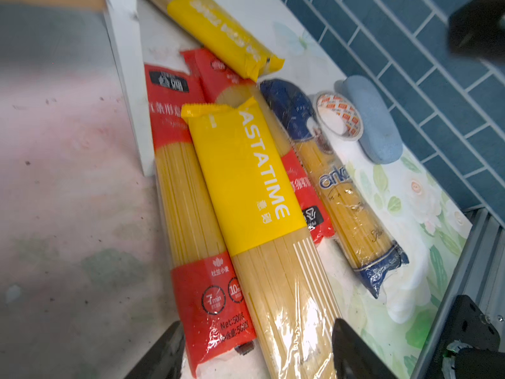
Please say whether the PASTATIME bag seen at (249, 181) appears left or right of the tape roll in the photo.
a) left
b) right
a
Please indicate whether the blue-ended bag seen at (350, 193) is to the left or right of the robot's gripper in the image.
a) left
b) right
b
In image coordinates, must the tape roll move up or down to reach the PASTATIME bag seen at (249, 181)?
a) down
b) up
a
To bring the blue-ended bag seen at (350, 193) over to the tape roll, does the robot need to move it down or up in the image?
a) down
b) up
b
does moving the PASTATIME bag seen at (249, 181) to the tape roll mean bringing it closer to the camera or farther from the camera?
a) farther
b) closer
a
